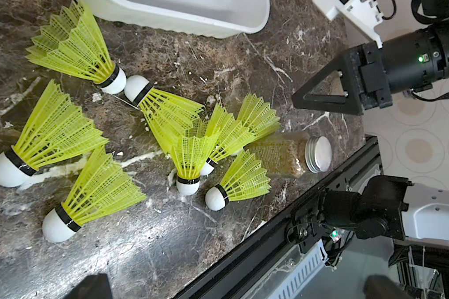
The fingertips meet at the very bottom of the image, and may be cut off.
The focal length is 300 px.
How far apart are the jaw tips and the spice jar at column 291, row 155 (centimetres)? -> Approx. 28.3 cm
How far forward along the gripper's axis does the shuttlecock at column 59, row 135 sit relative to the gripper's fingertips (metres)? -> Approx. 0.135 m
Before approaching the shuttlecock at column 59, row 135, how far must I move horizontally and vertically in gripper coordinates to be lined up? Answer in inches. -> 5.3 in left, 0.9 in down
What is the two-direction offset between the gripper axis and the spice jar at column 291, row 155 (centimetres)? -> 7.0 cm right, 11.5 cm down
